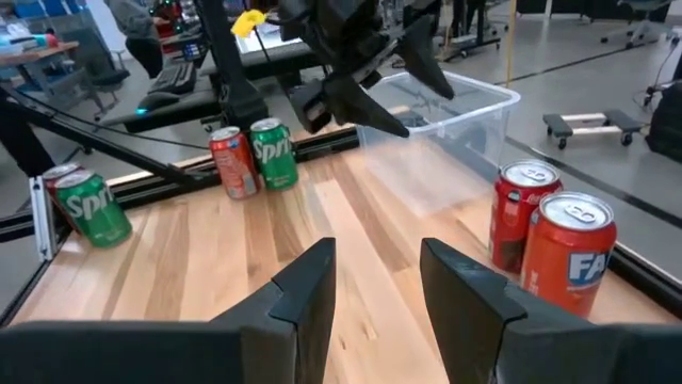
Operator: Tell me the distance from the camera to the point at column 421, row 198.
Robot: 51.3 centimeters, roughly.
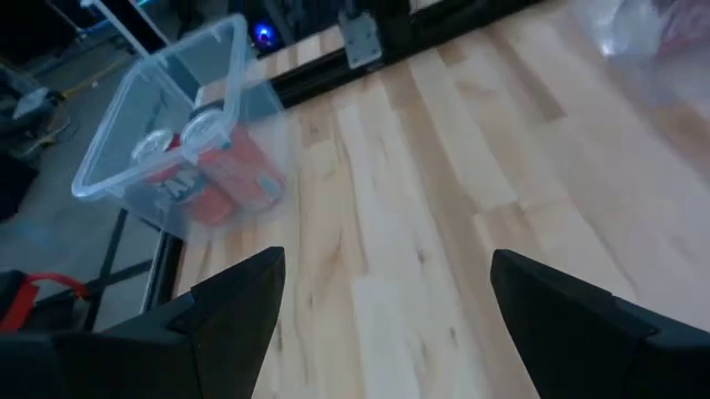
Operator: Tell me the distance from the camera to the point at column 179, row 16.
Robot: 345.4 centimeters, roughly.
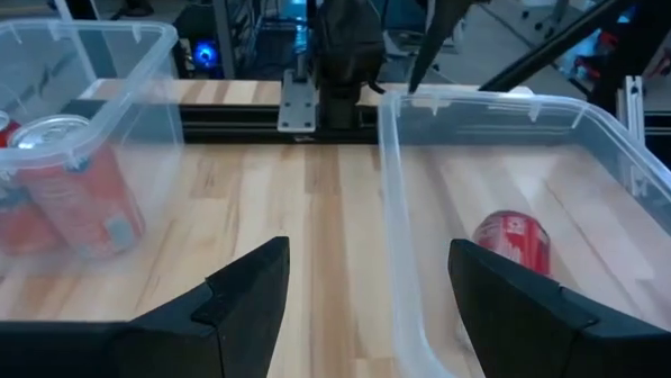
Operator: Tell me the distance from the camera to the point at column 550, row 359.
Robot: 6.3 centimeters, roughly.
